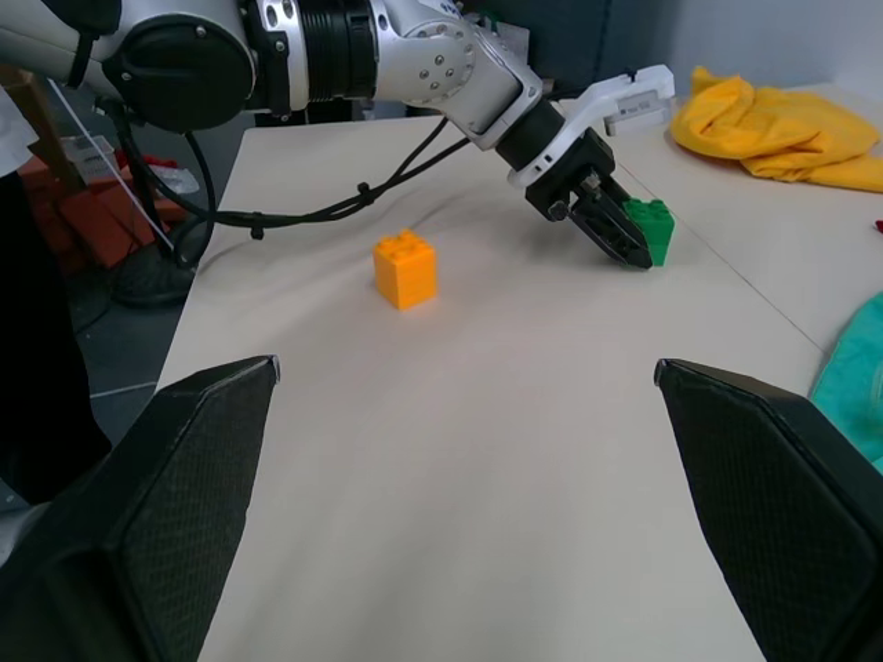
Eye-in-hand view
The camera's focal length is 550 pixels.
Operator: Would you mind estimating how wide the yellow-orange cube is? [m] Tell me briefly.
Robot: Around 0.039 meters across.
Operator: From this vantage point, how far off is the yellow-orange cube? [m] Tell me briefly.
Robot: 0.343 meters.
